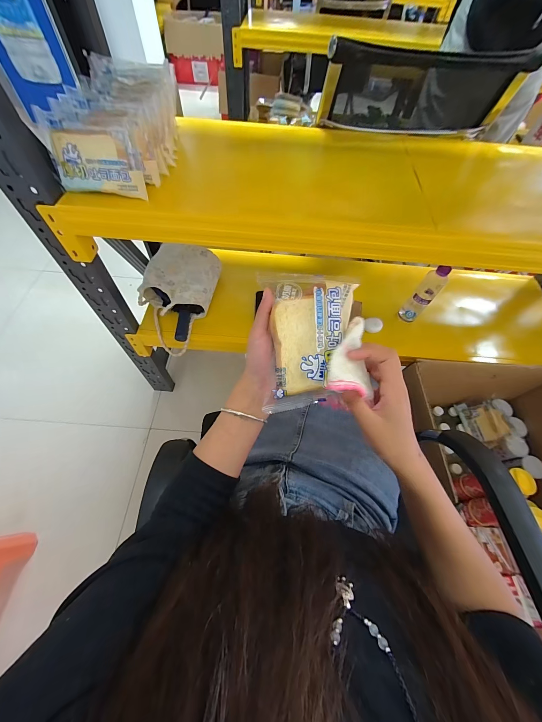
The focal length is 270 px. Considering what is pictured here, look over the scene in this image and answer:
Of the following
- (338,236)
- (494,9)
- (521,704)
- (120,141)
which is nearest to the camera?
(521,704)

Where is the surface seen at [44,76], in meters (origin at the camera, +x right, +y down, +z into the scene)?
(-1.477, -1.859, 1.770)

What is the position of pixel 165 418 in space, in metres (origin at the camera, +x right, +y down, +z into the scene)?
(-0.426, 0.232, 1.098)

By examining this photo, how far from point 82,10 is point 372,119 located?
141.9 centimetres

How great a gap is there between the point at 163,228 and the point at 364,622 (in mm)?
628

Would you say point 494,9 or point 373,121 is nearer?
point 494,9

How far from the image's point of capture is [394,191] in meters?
0.576

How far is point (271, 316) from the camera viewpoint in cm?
30.3

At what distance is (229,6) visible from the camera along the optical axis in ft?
3.450

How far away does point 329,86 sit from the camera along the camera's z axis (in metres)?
0.580

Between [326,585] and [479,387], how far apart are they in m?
0.945

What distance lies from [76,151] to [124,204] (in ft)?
0.292

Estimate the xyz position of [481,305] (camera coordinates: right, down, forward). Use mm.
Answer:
(723, -190, 933)

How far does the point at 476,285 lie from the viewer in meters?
0.963

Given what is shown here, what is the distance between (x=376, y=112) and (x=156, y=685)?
203.6 centimetres

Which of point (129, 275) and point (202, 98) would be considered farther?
point (202, 98)

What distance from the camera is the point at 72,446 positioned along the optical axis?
114.5 centimetres

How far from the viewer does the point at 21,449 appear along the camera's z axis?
3.279 ft

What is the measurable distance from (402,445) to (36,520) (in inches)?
42.99

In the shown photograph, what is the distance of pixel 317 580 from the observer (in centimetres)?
20.0

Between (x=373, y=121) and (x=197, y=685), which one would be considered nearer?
(x=197, y=685)

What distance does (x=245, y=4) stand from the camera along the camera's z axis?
1153 mm

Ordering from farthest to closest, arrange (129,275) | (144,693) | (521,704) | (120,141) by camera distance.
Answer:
(129,275)
(120,141)
(521,704)
(144,693)
